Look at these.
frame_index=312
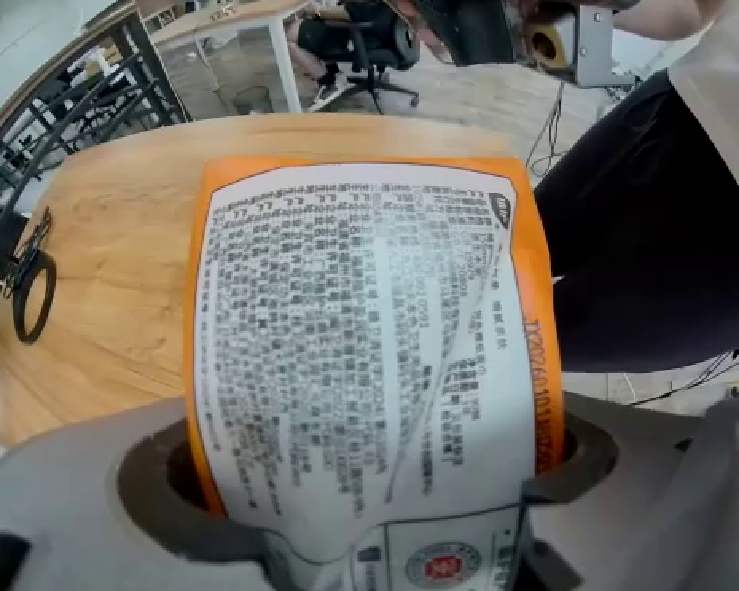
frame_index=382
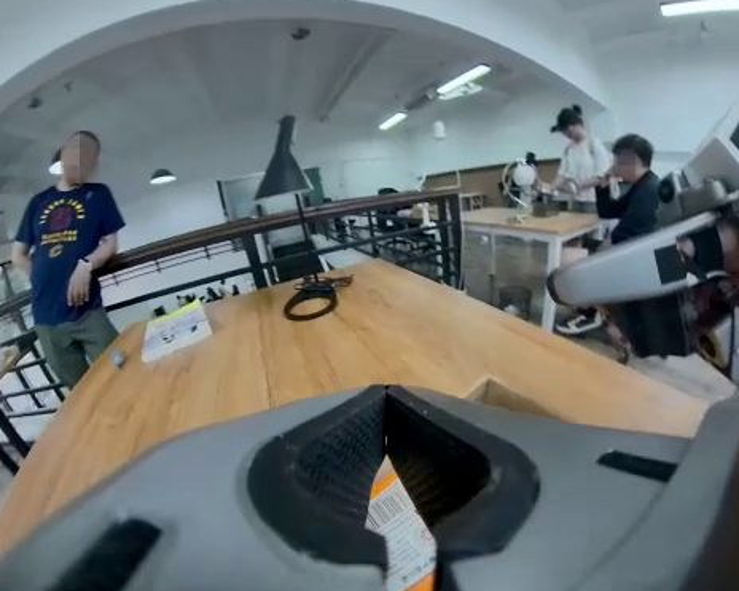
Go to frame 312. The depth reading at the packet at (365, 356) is 6.4cm.
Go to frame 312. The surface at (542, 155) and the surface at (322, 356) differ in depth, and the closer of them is the surface at (322, 356).
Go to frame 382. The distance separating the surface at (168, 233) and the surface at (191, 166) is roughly 172.2cm.
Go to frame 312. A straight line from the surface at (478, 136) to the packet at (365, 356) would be 35.1cm long.
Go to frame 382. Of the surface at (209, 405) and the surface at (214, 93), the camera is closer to the surface at (209, 405).
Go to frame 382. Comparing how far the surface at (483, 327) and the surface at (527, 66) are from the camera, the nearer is the surface at (483, 327).
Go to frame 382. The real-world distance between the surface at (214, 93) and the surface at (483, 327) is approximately 571.0cm.
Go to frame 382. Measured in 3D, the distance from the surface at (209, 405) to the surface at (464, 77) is 480.1cm.
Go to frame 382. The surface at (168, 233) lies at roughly 471.4cm from the camera.
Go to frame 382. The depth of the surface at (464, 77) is 281.4cm.
